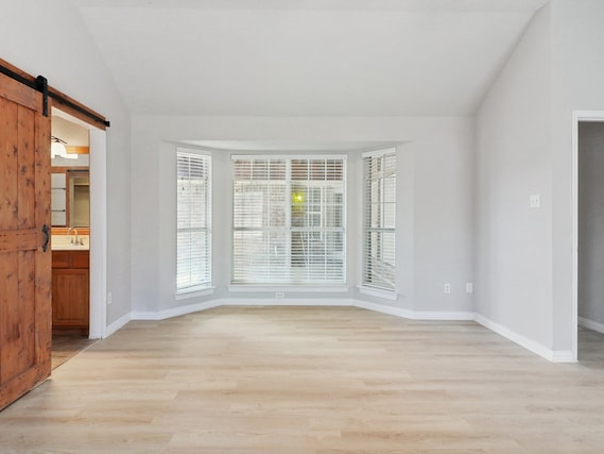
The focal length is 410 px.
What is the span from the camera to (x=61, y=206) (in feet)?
16.3

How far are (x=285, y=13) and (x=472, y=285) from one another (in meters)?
3.75

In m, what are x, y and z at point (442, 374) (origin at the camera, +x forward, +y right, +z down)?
(3.24, 1.11, 1.17)

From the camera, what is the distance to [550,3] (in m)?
3.60

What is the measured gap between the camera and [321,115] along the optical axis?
4.97m

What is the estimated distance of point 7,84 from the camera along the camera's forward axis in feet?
8.44

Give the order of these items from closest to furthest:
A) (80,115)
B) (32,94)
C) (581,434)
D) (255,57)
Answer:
(581,434) → (32,94) → (80,115) → (255,57)

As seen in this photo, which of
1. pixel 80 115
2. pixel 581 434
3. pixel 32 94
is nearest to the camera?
pixel 581 434

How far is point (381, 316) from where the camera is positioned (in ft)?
16.9

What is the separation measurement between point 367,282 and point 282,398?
311cm

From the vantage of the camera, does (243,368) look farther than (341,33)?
No

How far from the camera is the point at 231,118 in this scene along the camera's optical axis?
4968mm

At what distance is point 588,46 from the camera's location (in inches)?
141

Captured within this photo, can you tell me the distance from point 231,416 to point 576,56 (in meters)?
4.00

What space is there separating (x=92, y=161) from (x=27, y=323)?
190 cm

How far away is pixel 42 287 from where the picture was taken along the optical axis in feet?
9.68

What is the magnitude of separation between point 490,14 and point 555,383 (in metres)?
3.25

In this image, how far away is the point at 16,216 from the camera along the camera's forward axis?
105 inches

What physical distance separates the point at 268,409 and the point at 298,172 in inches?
149

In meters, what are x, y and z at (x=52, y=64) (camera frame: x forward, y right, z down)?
(3.22, -2.02, -1.31)

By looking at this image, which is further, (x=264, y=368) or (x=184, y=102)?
(x=184, y=102)

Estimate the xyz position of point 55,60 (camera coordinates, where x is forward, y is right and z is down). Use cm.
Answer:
(327, -202, -137)

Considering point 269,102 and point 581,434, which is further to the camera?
point 269,102
